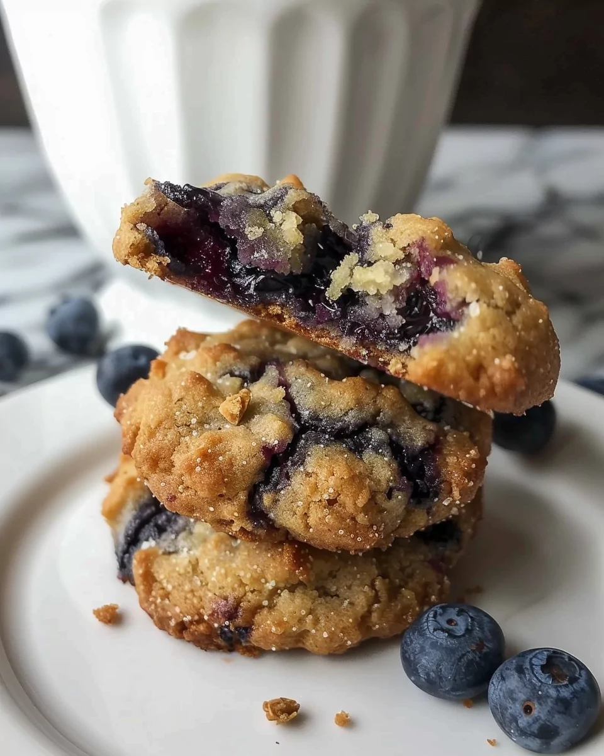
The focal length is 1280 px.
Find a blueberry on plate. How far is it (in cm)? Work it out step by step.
Position in the image: (452, 651)
Edge pixels: (402, 665), (503, 636)
Apparent size = √((503 − 402)² + (665 − 636)²) = 105 px
Real size ≈ 1.6 cm
Depth = focal length × real size ÷ apparent size = 1280 × 1.6 ÷ 105 = 19.5 cm
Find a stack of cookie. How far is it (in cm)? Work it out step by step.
Position in the image: (311, 417)
Edge pixels: (235, 647), (375, 217)
Apparent size = √((375 − 235)² + (647 − 217)²) = 452 px
Real size ≈ 7.3 cm
Depth = focal length × real size ÷ apparent size = 1280 × 7.3 ÷ 452 = 20.7 cm
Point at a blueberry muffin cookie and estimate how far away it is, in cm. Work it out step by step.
Position in the image: (352, 286)
Edge pixels: (125, 207), (557, 358)
Apparent size = √((557 − 125)² + (358 − 207)²) = 458 px
Real size ≈ 7.0 cm
Depth = focal length × real size ÷ apparent size = 1280 × 7.0 ÷ 458 = 19.6 cm
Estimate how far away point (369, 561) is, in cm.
21.6
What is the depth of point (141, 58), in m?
0.26
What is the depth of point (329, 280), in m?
0.20
